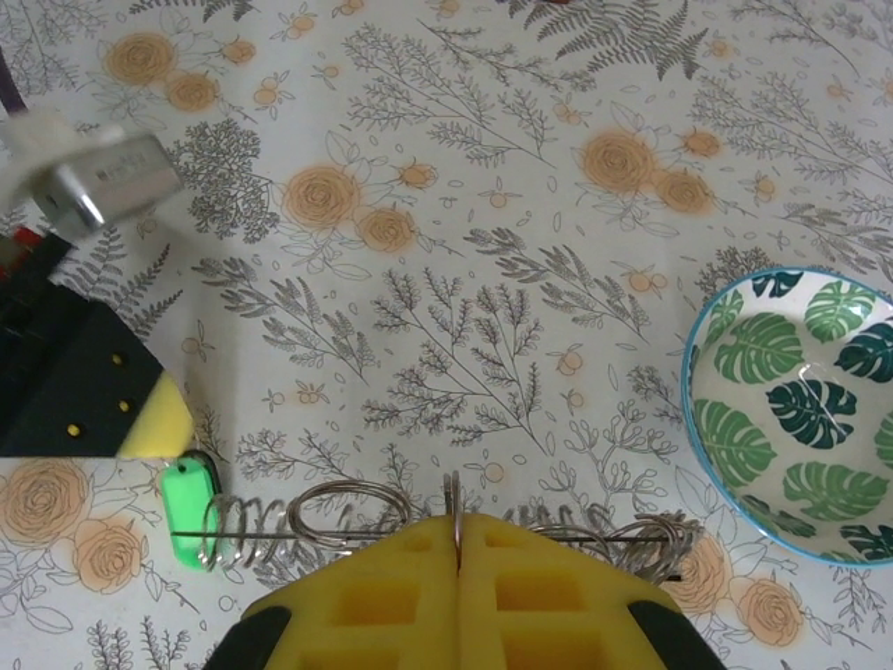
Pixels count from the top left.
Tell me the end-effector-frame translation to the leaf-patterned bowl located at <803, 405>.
Move 17.4 centimetres to the right, 7.2 centimetres down and 15.5 centimetres forward.
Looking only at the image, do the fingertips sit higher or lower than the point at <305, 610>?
In the image, the fingertips appear higher than the point at <305, 610>.
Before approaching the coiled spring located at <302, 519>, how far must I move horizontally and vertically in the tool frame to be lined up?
The in-plane displacement from the gripper axis to the coiled spring located at <302, 519> amounts to 6.7 centimetres to the left and 10.6 centimetres down.
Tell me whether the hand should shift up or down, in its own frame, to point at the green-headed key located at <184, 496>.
In gripper coordinates, pointing straight at the green-headed key located at <184, 496> requires the gripper to move down.
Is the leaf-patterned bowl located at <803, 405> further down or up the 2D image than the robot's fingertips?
In the 2D image, the leaf-patterned bowl located at <803, 405> appears further up.
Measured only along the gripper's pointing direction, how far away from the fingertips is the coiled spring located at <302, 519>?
That'd be 11.6 centimetres.
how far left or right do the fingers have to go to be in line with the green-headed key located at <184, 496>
Close to 11.3 centimetres to the left.
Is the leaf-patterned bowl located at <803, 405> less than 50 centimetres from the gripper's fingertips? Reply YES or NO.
YES
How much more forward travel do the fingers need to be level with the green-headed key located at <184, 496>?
That'd be 11.1 centimetres.
